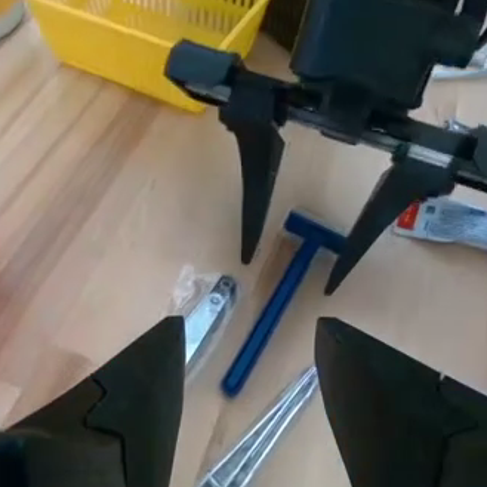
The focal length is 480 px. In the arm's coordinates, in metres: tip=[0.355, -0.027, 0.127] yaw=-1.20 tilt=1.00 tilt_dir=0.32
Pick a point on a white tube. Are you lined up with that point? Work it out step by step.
White tube: at (440, 219)
Where the gripper would land if lowered vertically: (211, 471)
Offset right in the picture ~ 0.136 m
Offset up in the picture ~ 0.139 m
Picture right, in the arm's axes = (cos(yaw), sin(yaw)) = (cos(-1.20), sin(-1.20)) = (0.362, -0.932)
Picture up, in the arm's axes = (-sin(yaw), cos(yaw)) = (0.932, 0.362)
Move = offset right * picture right + offset up * picture up = 0.136 * (0.362, -0.932) + 0.139 * (0.932, 0.362) = (0.179, -0.076) m
New position = tip + move = (0.355, -0.027) + (0.179, -0.076) = (0.534, -0.103) m
Distance to move = sqrt(0.179**2 + (-0.076)**2) = 0.194 m
Lined up (within 0.02 m)? 0.194 >= 0.02, so no
